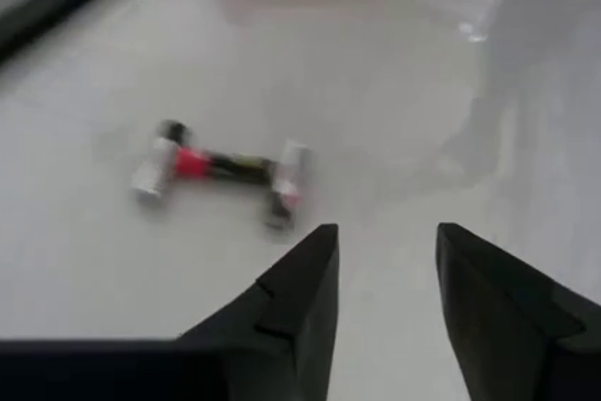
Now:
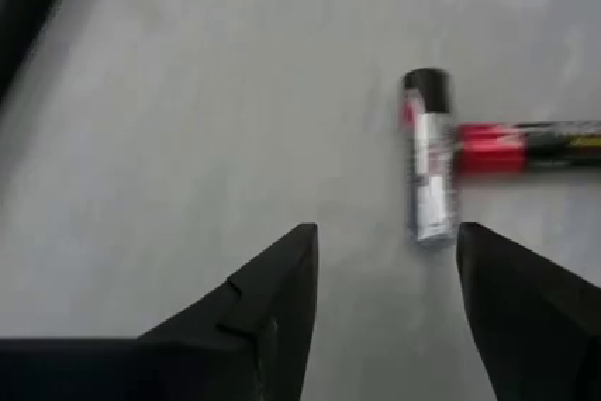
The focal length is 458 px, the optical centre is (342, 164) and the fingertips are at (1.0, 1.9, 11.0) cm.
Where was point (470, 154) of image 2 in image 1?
[182, 160]
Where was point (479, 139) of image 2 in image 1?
[188, 154]
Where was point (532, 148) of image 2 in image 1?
[214, 161]
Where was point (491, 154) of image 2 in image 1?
[192, 161]
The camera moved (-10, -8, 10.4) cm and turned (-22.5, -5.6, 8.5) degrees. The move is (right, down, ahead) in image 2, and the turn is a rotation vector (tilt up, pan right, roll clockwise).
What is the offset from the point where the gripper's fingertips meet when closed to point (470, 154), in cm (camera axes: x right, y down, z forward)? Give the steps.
Same point in image 1: (182, 160)
Lens distortion: small
Without the rotation = (182, 160) rotated by (22.5, 5.6, -8.5) degrees = (209, -4)
Disparity in x = 209 - 470 = -261 px
Pixels from centre = 209 - 342 = -133 px
Depth = (focal length × move right - pixels from centre × move ahead) / disparity = (458 × (-10) - (-133) × 10.4) / (-261) = (-4580 - (-1383.2)) / (-261) = -3196.8 / (-261) = 12.2 cm
Right of the camera = (x - centre x) × depth / focal length = (470 - 342) × 12.2 / 458 = 3.4 cm
Down from the camera = (y - centre y) × depth / focal length = (154 - 164) × 12.2 / 458 = -0.3 cm
Offset = (right, down, depth) - fingertips = (3.4, -0.3, 12.2) - (1.0, 1.9, 11.0) = (2.4, -2.2, 1.2) cm
Between the fingers? no
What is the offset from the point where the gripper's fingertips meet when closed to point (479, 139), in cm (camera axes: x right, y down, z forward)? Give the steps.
Same point in image 1: (188, 154)
Lens distortion: small
Without the rotation = (188, 154) rotated by (22.5, 5.6, -8.5) degrees = (213, -12)
Disparity in x = 213 - 479 = -266 px
Pixels from centre = 213 - 342 = -129 px
Depth = (focal length × move right - pixels from centre × move ahead) / disparity = (458 × (-10) - (-129) × 10.4) / (-266) = (-4580 - (-1341.6)) / (-266) = -3238.4 / (-266) = 12.2 cm
Right of the camera = (x - centre x) × depth / focal length = (479 - 342) × 12.2 / 458 = 3.6 cm
Down from the camera = (y - centre y) × depth / focal length = (139 - 164) × 12.2 / 458 = -0.7 cm
Offset = (right, down, depth) - fingertips = (3.6, -0.7, 12.2) - (1.0, 1.9, 11.0) = (2.6, -2.6, 1.2) cm
Between the fingers? no
